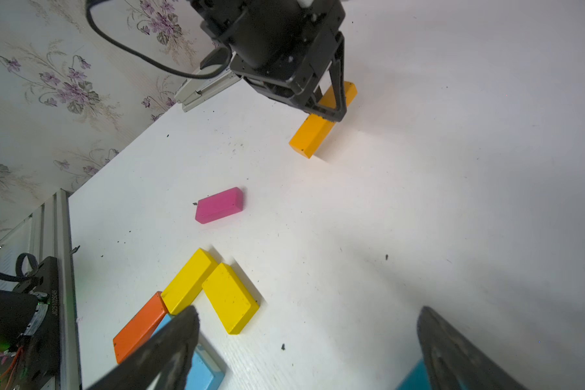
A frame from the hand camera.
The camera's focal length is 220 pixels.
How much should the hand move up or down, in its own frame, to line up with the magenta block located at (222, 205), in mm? down: 48 mm
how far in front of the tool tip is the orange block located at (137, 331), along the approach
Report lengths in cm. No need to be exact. about 8 cm
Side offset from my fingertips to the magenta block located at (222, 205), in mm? left: 103 mm
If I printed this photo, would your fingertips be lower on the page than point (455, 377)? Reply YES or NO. NO
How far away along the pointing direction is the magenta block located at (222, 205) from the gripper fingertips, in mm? about 177 mm
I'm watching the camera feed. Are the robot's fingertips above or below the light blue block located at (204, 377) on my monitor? above
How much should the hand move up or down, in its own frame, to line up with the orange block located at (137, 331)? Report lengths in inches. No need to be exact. down: 5 in
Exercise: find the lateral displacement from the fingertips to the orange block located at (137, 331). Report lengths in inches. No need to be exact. left: 7 in
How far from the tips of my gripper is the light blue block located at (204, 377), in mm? about 150 mm
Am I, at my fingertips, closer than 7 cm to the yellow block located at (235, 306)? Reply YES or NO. NO
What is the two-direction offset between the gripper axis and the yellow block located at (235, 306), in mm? left: 64 mm, then down: 90 mm
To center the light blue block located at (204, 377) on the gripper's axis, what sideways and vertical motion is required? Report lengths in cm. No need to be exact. left: 8 cm, then down: 12 cm
